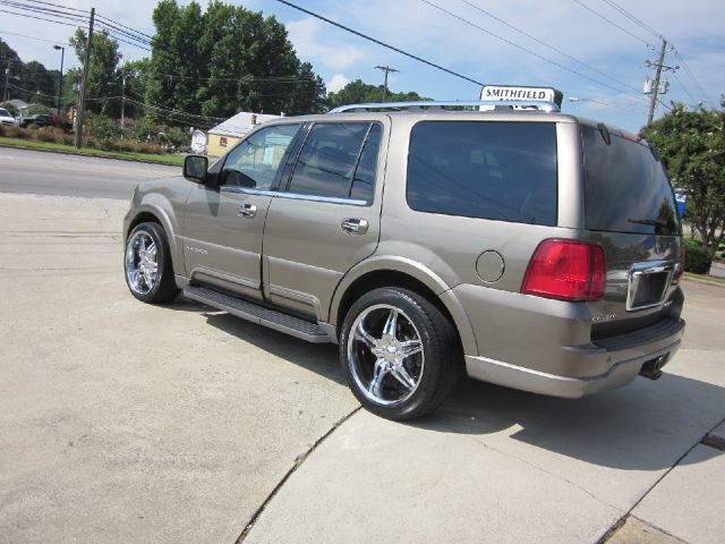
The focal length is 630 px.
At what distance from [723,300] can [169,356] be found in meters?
10.6

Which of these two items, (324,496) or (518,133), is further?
(518,133)

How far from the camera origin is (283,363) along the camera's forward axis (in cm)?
473

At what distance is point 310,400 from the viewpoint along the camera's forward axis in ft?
13.4

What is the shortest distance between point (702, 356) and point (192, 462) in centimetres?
532

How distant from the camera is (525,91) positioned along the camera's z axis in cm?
651

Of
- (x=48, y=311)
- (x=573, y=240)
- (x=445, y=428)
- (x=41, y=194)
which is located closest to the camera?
(x=573, y=240)

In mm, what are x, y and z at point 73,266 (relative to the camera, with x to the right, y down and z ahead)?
(-3238, -57, 7047)

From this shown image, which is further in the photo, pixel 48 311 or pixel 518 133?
pixel 48 311

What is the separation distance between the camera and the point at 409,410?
3.73 meters

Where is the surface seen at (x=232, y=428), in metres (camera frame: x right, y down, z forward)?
(-0.73, 0.89, 3.56)

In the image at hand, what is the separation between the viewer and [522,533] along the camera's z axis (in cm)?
278

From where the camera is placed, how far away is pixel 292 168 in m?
4.65

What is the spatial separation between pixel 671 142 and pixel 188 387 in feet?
58.8

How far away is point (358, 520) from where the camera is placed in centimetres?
279

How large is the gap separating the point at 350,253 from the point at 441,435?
126 cm

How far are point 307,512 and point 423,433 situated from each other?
3.53 feet

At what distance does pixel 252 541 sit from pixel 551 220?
6.88 ft

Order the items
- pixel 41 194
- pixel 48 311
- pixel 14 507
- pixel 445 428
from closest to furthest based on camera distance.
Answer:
pixel 14 507 → pixel 445 428 → pixel 48 311 → pixel 41 194

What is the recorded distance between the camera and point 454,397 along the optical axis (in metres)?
4.39

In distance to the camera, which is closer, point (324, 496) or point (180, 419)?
point (324, 496)

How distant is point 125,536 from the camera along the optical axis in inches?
101

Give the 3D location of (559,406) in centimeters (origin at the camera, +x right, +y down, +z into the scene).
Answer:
(136, 93, 438)
